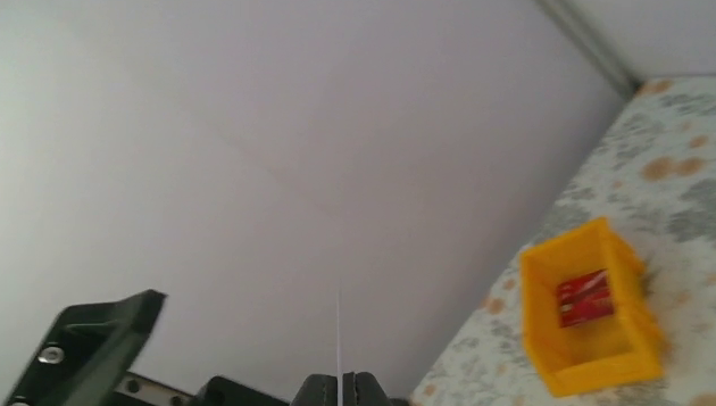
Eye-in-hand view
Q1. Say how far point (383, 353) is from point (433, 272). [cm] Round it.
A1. About 16 cm.

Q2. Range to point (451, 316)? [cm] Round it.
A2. It's roughly 81 cm from the lens.

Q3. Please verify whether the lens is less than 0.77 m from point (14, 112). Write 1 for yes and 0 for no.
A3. 1

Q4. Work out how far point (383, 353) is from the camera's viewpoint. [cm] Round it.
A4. The depth is 79 cm.

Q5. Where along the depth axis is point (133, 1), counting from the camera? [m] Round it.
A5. 0.58 m, roughly.

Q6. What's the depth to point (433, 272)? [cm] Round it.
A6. It's 79 cm away.

